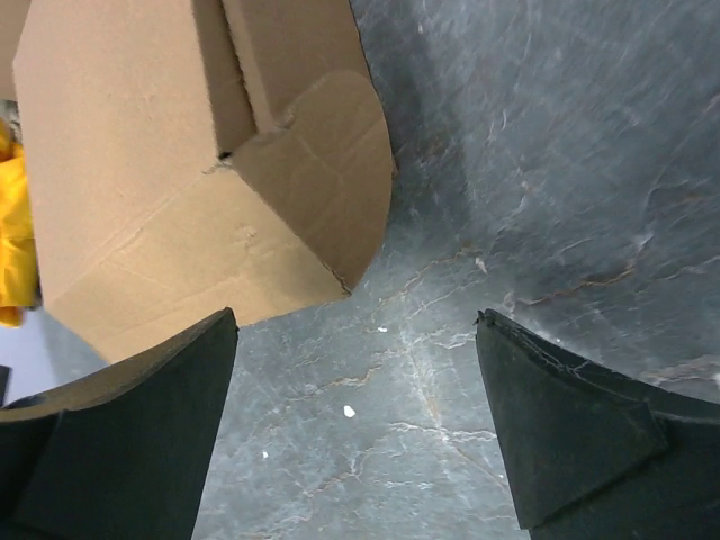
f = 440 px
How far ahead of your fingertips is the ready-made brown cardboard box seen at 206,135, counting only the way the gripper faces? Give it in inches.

1.3

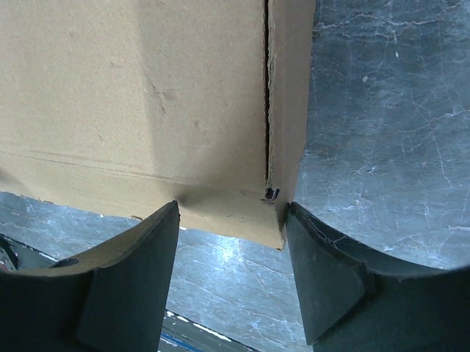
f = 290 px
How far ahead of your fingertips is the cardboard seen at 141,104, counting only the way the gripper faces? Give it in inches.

0.8

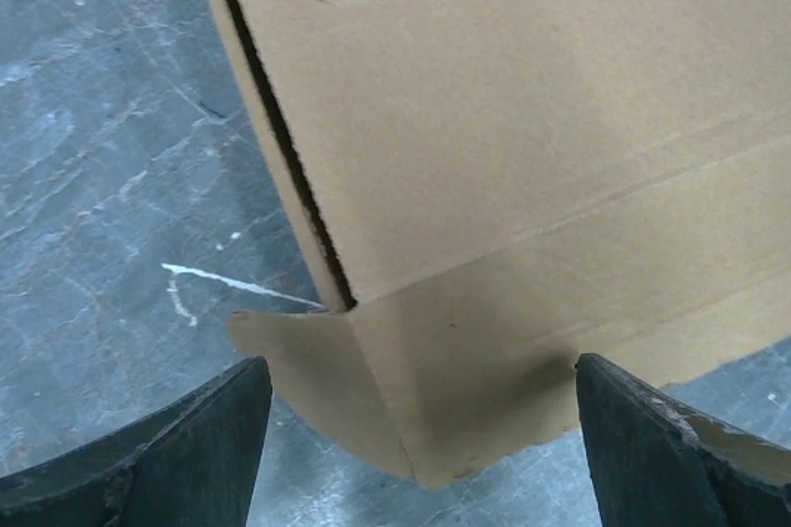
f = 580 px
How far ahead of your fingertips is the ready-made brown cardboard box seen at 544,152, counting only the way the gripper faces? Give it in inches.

1.7

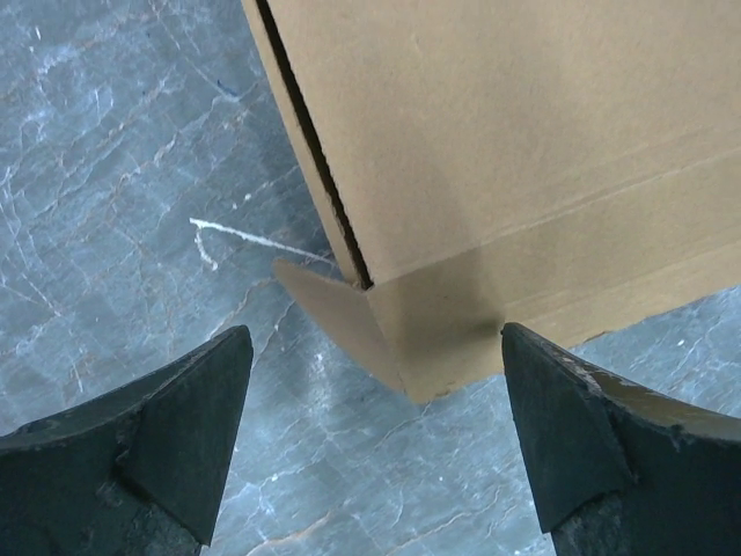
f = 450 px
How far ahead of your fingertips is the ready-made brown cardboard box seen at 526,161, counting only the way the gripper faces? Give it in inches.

1.2

